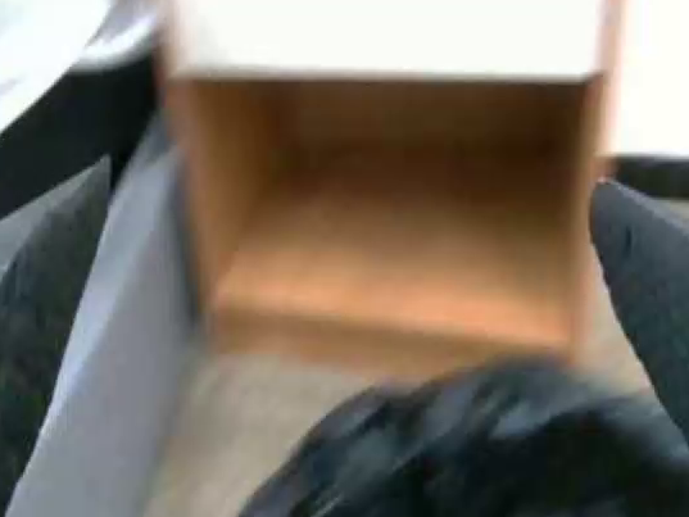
closest between pixel (431, 248) and pixel (399, 3): Pixel (399, 3)
spatial distance pixel (209, 135) to pixel (288, 204): 17.4 cm
real distance pixel (556, 25) to pixel (218, 495): 44.1 cm
far object pixel (556, 25) vs pixel (218, 495): Pixel (218, 495)
pixel (76, 377) or pixel (209, 135) farther away: Pixel (209, 135)
sensor-to-pixel (288, 204) distance: 80.3 cm
